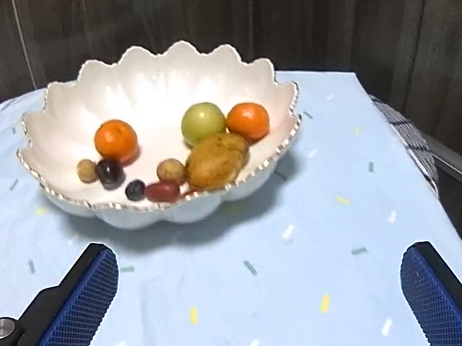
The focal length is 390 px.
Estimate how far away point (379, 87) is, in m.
0.557
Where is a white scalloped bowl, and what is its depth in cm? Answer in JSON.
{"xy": [152, 88], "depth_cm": 47.3}
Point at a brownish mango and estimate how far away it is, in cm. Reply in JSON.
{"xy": [217, 159], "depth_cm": 34.4}
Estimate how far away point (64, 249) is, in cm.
30.5
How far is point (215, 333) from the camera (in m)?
0.249
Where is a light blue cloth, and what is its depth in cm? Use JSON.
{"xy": [253, 309], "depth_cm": 26.5}
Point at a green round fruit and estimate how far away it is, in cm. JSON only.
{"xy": [203, 123], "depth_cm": 38.8}
